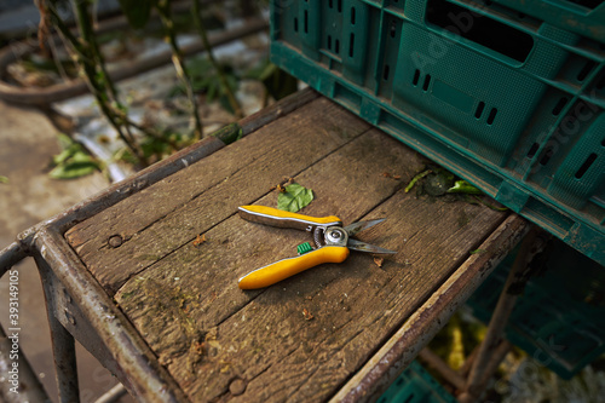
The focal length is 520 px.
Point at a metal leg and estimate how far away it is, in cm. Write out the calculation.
Location: (59, 343)
Endpoints: (39, 257), (73, 402)
Span in the image = √((73 - 39)² + (402 - 257)²) = 149 px
Actual span ≈ 17.5 cm
Distance = focal length · actual span / span in the image = 520 · 17.5 / 149 = 61.1 cm
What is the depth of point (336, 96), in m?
0.720
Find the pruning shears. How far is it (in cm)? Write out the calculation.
Location: (307, 255)
Endpoints: (240, 278), (384, 219)
Span in the image = √((384 - 240)² + (278 - 219)²) = 156 px
Actual span ≈ 16.2 cm
Distance = focal length · actual span / span in the image = 520 · 16.2 / 156 = 54.0 cm
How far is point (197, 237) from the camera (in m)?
0.553
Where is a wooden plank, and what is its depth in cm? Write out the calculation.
Location: (206, 193)
Endpoints: (82, 260), (346, 113)
Span in the image = √((346 - 82)² + (260 - 113)²) = 302 px
Actual span ≈ 34.8 cm
Distance = focal length · actual span / span in the image = 520 · 34.8 / 302 = 59.9 cm
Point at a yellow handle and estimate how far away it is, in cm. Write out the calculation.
Location: (292, 266)
Endpoints: (240, 285), (347, 248)
Span in the image = √((347 - 240)² + (285 - 248)²) = 113 px
Actual span ≈ 11.3 cm
Distance = focal length · actual span / span in the image = 520 · 11.3 / 113 = 52.0 cm
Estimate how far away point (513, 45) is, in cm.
55.4
